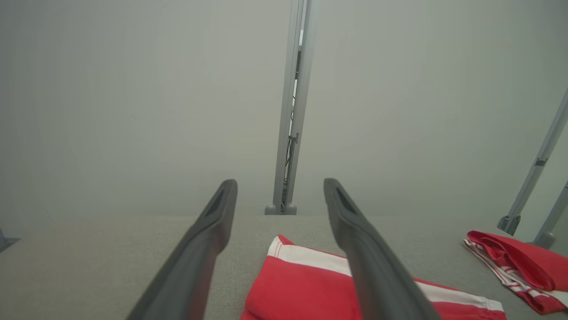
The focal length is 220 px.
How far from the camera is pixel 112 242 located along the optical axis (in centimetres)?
34.4

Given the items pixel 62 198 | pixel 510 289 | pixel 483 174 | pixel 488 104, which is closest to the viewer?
pixel 510 289

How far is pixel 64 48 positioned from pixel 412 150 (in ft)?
3.56

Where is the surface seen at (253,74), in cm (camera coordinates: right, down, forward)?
(-8.6, -27.5, 61.6)

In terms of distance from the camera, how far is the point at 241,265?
321 mm

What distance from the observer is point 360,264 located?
6.7 centimetres

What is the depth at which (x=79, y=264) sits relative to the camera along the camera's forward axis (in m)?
0.29

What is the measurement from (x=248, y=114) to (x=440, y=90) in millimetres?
641

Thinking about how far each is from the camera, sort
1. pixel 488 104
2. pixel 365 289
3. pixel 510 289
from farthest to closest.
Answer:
1. pixel 488 104
2. pixel 510 289
3. pixel 365 289

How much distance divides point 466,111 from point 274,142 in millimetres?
691

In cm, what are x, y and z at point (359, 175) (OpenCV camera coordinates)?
(27.6, 1.4, 78.4)

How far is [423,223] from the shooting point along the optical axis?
509 mm

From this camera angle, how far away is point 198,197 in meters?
0.72

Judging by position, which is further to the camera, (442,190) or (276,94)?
(442,190)

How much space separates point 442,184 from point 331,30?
0.71 meters

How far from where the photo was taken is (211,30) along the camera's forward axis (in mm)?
564

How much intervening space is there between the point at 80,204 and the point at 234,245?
0.64 metres

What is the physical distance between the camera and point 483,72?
2.302ft

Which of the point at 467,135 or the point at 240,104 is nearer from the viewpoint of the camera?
the point at 240,104

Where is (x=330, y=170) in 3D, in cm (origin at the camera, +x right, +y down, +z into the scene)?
(16.7, -0.3, 76.4)

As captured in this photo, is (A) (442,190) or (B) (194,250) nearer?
(B) (194,250)

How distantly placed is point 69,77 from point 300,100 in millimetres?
630

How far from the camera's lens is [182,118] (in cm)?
62.7
